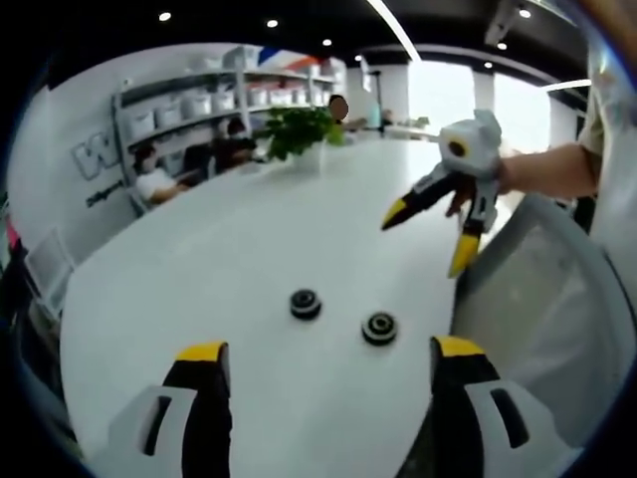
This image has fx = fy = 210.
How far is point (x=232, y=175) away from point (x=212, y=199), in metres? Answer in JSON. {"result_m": 0.352}
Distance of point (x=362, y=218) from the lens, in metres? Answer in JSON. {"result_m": 0.482}
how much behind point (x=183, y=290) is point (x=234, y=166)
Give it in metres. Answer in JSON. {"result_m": 1.557}
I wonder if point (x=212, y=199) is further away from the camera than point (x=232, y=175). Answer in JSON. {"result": false}
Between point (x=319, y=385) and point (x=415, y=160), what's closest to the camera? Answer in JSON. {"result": "point (x=319, y=385)"}
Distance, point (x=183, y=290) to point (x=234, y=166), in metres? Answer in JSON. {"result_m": 1.896}
